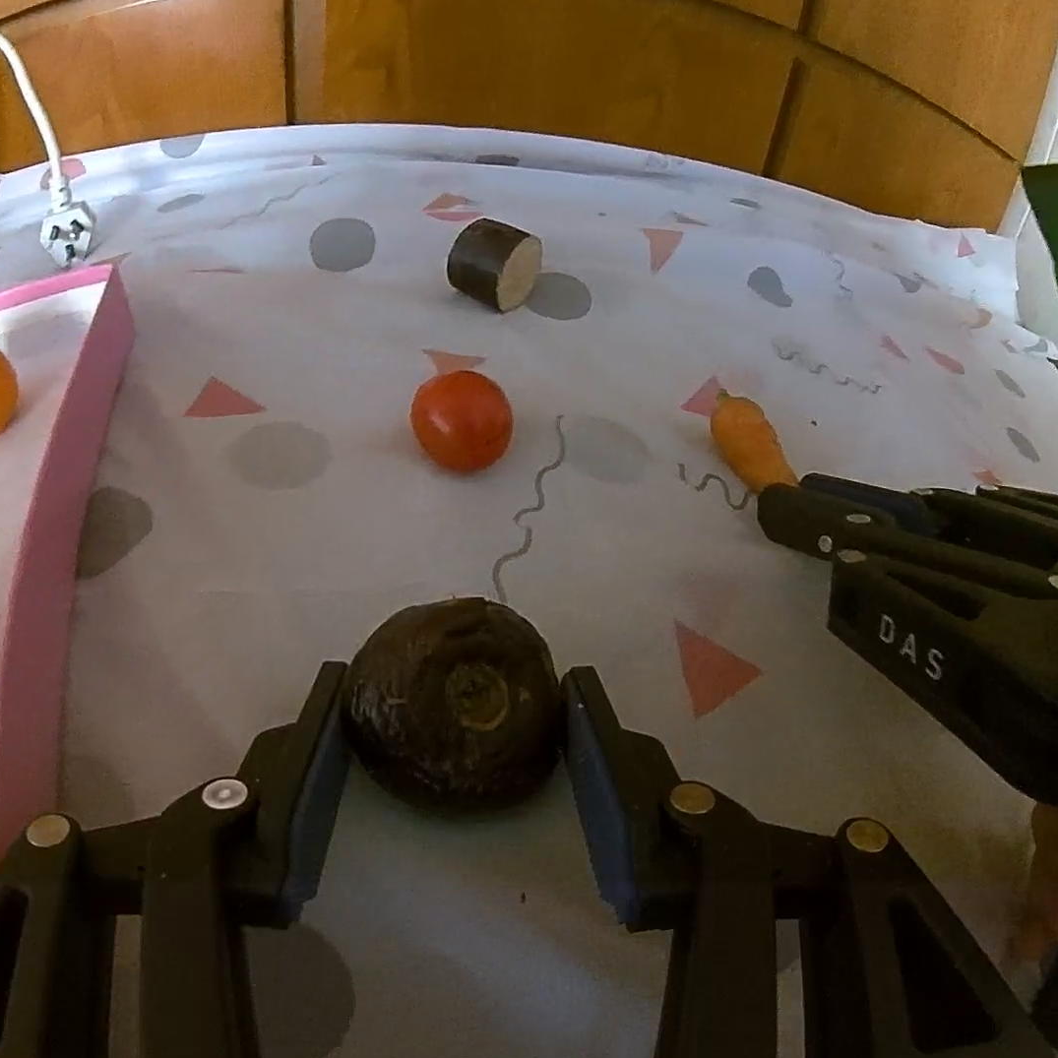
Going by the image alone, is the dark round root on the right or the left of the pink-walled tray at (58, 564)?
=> Right
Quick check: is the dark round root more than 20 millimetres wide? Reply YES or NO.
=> YES
